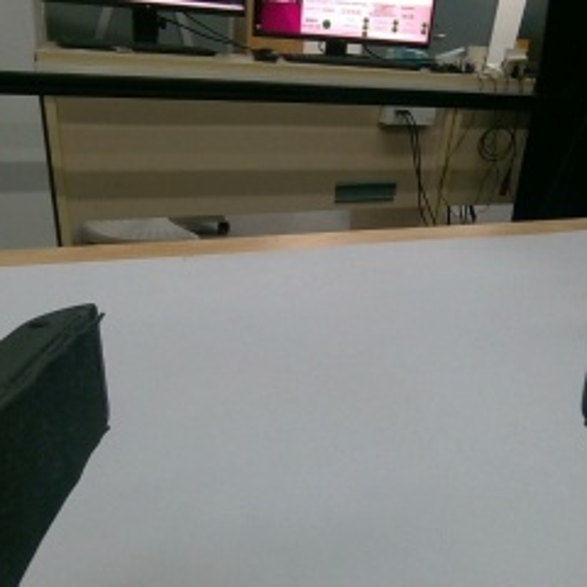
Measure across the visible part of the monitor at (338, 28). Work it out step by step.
Real span ≈ 61.2 cm
Edge pixels: (253, 28), (431, 28)
Span in the image = 431 − 253 = 178 px
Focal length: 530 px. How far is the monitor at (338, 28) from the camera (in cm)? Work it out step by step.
Distance = focal length × real span / span in the image = 530 × 61.2 / 178 = 182.2 cm
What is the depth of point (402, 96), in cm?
123.6
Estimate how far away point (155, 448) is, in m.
0.246
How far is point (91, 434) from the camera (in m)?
0.088
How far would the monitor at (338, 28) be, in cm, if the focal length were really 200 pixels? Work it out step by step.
Distance = focal length × real span / span in the image = 200 × 61.2 / 178 = 68.8 cm
